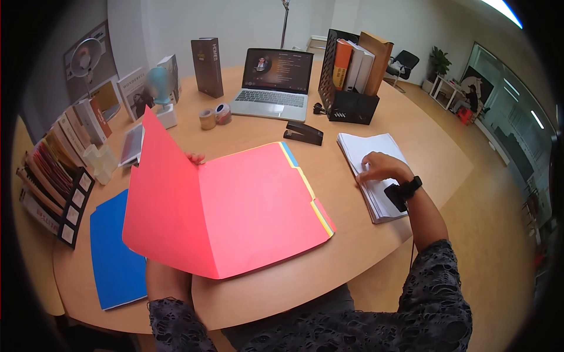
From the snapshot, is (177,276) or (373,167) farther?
(373,167)

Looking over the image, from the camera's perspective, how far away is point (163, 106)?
512 mm

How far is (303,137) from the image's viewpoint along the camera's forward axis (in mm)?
537

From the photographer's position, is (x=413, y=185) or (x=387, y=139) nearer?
(x=413, y=185)

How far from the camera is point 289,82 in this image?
72.0cm

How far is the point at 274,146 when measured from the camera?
0.484m

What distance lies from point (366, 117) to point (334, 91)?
16.2cm

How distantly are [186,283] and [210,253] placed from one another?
82 mm

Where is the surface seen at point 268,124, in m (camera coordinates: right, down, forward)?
(-0.061, -0.173, 0.569)

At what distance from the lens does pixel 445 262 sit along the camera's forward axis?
0.199 meters

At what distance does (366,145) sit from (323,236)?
1.113ft

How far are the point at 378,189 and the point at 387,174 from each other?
0.083 m

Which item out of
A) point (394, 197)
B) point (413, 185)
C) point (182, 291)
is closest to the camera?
point (182, 291)

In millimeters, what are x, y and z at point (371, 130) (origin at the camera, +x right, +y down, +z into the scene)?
(322, -180, 620)

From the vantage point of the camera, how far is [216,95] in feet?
2.284

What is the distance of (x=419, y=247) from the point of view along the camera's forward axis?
29.2 centimetres

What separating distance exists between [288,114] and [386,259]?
3.608 feet

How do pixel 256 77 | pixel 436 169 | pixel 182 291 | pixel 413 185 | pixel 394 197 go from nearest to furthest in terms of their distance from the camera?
pixel 182 291, pixel 413 185, pixel 394 197, pixel 436 169, pixel 256 77

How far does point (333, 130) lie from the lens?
1.968 ft

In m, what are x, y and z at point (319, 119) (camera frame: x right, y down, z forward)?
(0.119, -0.212, 0.627)

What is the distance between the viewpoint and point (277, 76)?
0.710 m

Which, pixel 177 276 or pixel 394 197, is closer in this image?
pixel 177 276

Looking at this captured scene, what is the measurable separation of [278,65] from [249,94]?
189 mm
